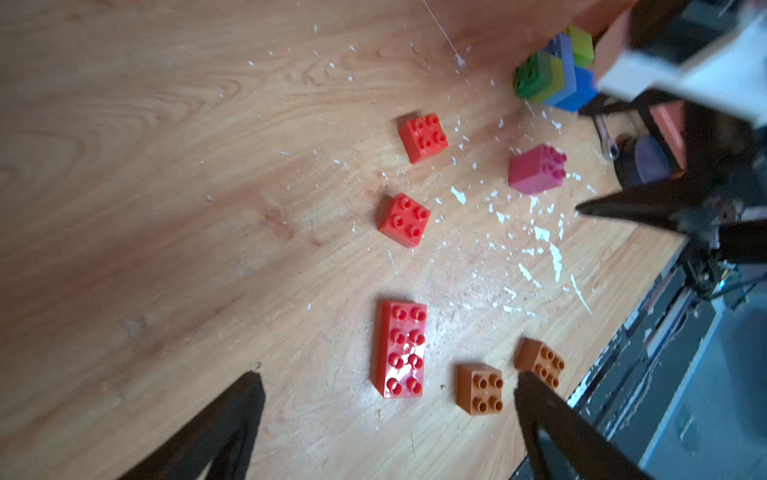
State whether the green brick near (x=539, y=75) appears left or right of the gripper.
right

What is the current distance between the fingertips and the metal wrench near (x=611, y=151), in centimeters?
44.3

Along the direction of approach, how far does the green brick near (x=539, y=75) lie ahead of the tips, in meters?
0.254

